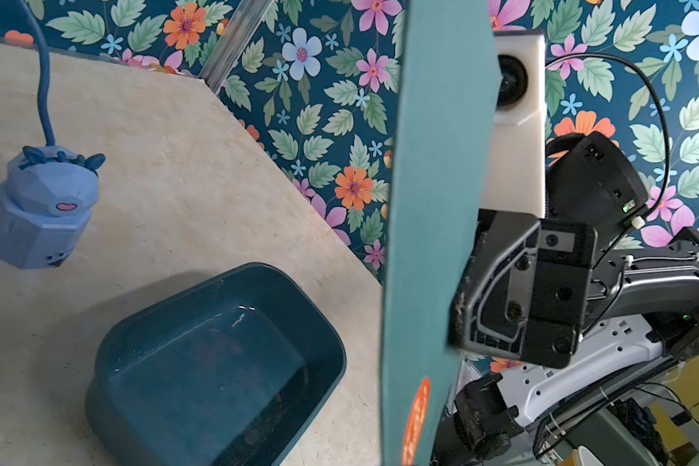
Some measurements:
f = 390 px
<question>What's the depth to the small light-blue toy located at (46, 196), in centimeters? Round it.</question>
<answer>30</answer>
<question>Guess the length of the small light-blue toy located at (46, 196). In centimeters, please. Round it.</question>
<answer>10</answer>
